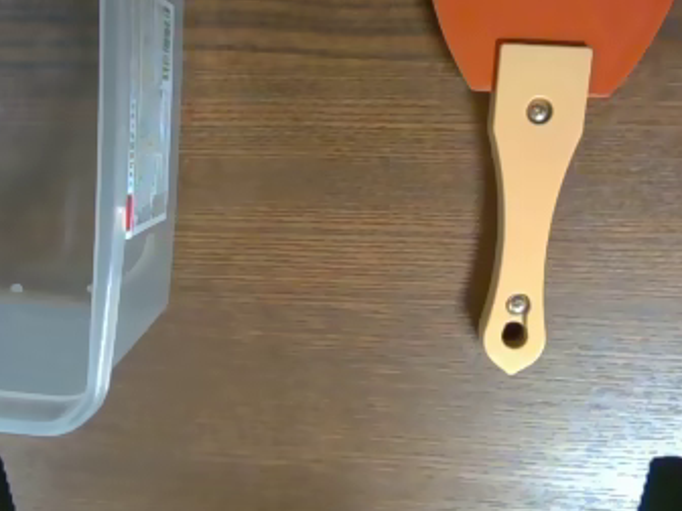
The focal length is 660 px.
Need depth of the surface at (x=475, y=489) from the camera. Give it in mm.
299mm
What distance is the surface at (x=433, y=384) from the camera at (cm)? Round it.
29cm
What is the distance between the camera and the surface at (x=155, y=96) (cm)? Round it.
24cm
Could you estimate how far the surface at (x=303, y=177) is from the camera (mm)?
278mm
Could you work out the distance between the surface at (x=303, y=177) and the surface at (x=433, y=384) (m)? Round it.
0.11m
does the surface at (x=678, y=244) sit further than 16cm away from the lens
Yes
